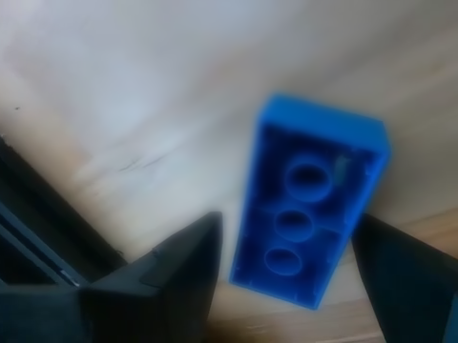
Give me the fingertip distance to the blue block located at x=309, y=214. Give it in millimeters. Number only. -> 22
